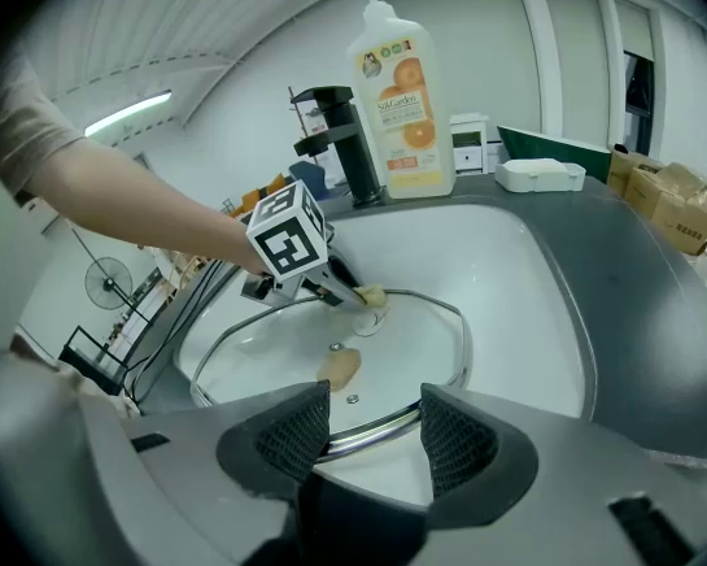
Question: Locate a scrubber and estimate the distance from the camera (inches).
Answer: (371, 299), 12.2 inches

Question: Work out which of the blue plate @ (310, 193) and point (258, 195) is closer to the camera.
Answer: No blue plate in view.

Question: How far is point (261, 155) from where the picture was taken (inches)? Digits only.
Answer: 112.9

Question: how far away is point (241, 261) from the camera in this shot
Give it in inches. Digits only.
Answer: 9.5

